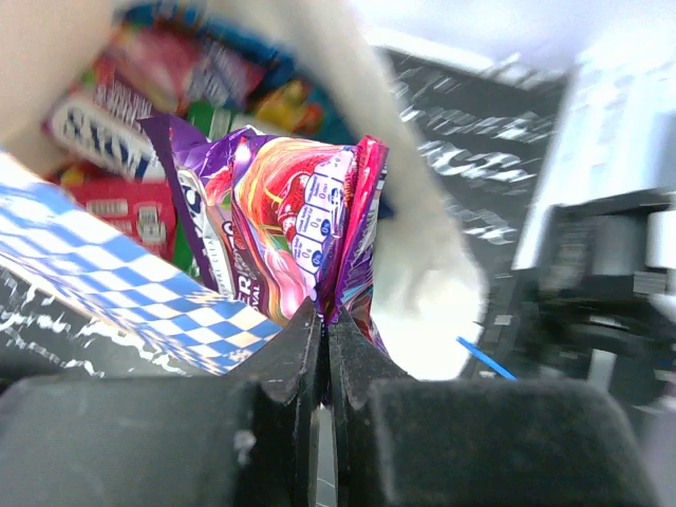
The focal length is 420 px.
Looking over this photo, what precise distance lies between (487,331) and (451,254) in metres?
0.074

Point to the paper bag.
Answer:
(127, 285)

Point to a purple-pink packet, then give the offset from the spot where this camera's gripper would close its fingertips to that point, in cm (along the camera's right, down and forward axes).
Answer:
(301, 223), offset (-0.7, -2.9, -2.0)

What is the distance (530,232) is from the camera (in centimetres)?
38.0

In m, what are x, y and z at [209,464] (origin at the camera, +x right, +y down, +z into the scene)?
(-0.009, 0.015, 0.030)

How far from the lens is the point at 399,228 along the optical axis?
38.8 cm

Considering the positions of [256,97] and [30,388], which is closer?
[30,388]

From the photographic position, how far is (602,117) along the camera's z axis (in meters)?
0.416

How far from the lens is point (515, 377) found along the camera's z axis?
1.107 feet

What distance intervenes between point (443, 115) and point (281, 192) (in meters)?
0.345

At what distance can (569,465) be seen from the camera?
0.029 m

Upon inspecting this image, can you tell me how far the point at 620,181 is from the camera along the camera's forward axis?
1.284ft

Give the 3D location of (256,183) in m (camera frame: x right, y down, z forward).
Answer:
(-0.026, -0.026, 0.146)

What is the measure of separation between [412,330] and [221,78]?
0.830ft

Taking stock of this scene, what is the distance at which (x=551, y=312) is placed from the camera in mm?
263

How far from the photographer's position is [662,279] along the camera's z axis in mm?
206

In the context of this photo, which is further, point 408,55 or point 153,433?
point 408,55

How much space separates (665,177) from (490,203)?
169 mm

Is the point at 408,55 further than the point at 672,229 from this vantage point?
Yes
